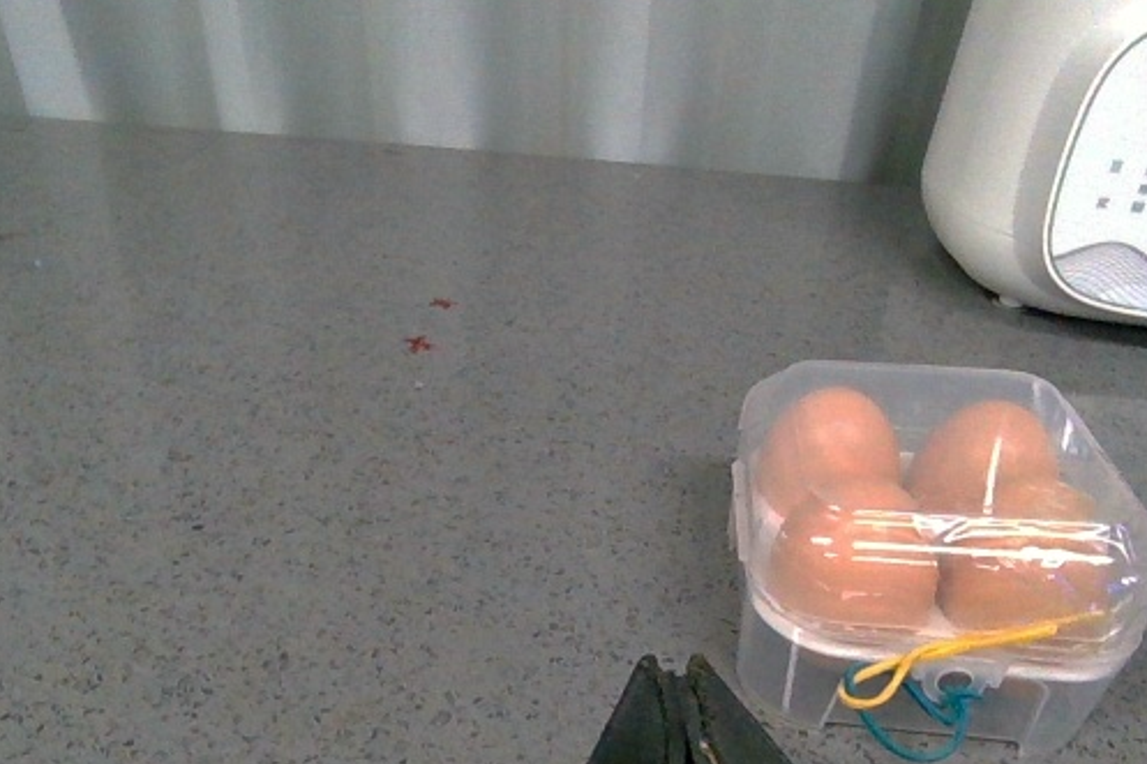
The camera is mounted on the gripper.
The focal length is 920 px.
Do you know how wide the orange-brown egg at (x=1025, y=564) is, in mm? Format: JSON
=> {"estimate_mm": 36}
